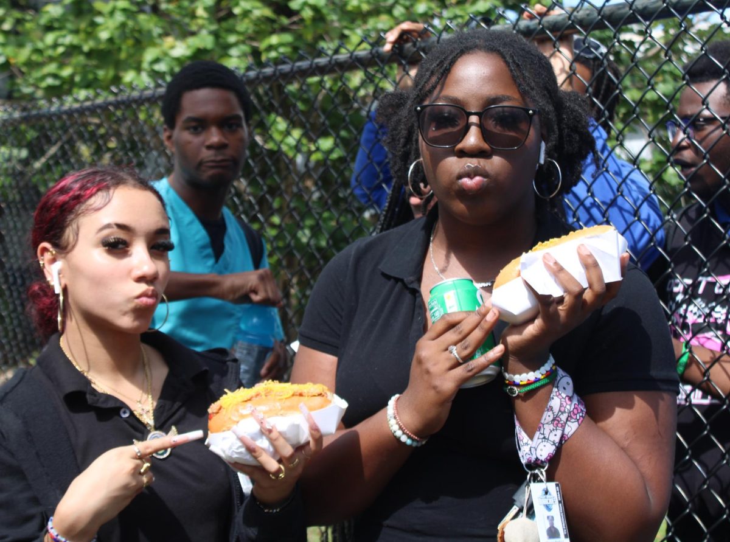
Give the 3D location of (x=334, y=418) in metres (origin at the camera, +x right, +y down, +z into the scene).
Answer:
(-0.07, 0.35, 1.87)

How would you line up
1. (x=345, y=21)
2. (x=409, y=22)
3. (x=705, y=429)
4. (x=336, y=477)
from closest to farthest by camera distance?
(x=336, y=477) < (x=705, y=429) < (x=409, y=22) < (x=345, y=21)

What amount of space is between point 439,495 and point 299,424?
40 centimetres

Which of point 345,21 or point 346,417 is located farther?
point 345,21

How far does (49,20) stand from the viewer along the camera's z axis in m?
6.77

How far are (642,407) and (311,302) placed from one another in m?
0.89

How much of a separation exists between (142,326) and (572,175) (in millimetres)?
1269

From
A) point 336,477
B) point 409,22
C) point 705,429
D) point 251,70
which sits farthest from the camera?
point 251,70

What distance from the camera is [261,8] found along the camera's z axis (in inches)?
240

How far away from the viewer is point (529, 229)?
209 cm

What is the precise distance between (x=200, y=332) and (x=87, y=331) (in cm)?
129

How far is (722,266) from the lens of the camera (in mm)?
2713

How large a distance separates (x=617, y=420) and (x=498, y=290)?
42cm

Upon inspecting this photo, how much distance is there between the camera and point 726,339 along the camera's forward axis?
2514 millimetres

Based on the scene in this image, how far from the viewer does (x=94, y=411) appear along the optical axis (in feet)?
6.75

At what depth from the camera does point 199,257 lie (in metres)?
3.59

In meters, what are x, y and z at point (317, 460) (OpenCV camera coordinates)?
(-0.12, 0.48, 2.04)

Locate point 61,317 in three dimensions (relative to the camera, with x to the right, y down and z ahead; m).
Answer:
(-0.85, 0.13, 2.23)

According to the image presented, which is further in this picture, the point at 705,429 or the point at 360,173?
the point at 360,173

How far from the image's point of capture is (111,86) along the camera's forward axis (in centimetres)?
673

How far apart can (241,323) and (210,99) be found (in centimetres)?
109

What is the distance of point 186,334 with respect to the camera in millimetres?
3445
